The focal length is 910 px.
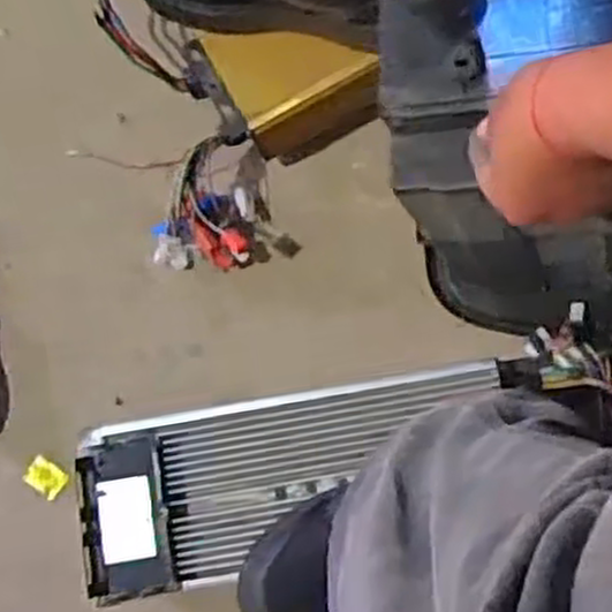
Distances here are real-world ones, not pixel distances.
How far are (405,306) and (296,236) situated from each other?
4.53 inches

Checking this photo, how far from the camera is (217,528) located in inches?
28.21

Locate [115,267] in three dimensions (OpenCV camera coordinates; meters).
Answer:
(-0.165, -0.034, 0.808)

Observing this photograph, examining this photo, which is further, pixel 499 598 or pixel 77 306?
pixel 77 306

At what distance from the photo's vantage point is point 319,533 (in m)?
0.642

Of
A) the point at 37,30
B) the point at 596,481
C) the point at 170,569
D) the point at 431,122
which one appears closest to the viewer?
the point at 596,481

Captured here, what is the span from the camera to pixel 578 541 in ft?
0.868

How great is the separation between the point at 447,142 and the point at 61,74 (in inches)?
18.72

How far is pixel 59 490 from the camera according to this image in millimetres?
794

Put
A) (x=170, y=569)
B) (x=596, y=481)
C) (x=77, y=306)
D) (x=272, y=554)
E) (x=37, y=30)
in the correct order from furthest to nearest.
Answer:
(x=37, y=30) > (x=77, y=306) > (x=170, y=569) > (x=272, y=554) > (x=596, y=481)

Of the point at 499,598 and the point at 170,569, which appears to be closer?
the point at 499,598

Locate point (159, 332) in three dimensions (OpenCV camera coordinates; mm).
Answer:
(-124, 22, 787)

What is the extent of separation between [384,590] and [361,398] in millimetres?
272

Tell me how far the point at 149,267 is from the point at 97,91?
7.36 inches

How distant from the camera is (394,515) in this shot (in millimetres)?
510

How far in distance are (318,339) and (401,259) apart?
0.332 ft

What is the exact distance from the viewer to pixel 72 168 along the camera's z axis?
0.837 meters

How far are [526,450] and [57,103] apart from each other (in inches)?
24.46

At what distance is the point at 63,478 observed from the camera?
0.797m

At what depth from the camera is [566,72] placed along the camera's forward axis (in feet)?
1.225

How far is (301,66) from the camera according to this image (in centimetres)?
75.4

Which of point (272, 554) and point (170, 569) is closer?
point (272, 554)

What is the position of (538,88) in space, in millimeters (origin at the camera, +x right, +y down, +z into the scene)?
(101, -94, 381)
